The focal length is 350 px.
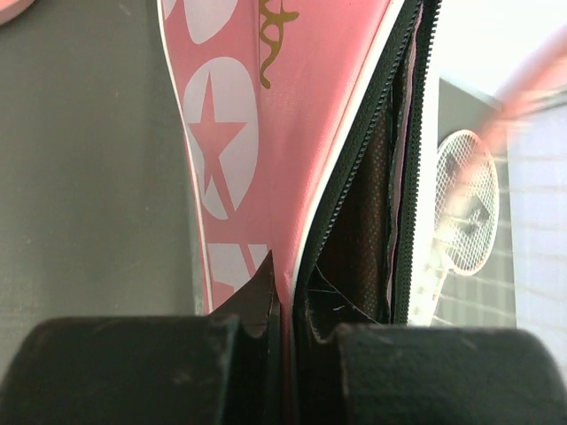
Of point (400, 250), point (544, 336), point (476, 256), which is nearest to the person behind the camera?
point (400, 250)

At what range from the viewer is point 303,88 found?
10.3cm

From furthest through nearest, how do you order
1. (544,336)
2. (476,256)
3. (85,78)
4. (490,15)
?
(544,336), (476,256), (490,15), (85,78)

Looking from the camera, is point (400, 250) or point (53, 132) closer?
point (400, 250)

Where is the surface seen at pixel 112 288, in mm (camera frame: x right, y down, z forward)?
(-131, 56, 258)

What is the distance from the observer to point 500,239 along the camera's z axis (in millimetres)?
623

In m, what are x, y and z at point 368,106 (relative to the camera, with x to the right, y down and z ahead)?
(0.021, -0.027, 0.089)

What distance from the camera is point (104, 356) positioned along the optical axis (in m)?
0.032

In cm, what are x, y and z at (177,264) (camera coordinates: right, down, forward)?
(-9.2, 4.3, 28.7)

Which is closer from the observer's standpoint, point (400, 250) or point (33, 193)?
point (400, 250)

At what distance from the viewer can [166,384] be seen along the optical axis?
0.030m

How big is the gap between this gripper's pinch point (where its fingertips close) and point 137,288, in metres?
0.171

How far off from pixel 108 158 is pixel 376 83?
237mm

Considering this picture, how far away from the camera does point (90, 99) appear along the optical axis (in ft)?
0.850

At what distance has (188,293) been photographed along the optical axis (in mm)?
290

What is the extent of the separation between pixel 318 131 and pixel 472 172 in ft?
1.844

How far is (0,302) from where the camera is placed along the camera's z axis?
220 millimetres

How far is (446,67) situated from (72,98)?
55.5 centimetres

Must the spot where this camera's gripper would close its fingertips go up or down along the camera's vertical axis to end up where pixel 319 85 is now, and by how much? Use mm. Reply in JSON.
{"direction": "up", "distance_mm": 55}

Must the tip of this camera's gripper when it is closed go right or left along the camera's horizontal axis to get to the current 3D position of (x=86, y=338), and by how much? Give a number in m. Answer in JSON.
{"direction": "left", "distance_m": 0.020}

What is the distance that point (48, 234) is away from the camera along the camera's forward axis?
23.7cm

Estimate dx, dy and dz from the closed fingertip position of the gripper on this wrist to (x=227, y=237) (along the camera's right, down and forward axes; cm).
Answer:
(-3.4, -0.6, 3.8)

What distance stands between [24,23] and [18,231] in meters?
0.145

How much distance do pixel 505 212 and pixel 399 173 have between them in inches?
24.33

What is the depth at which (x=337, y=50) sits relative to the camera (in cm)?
9.3

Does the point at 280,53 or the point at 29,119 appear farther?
the point at 29,119
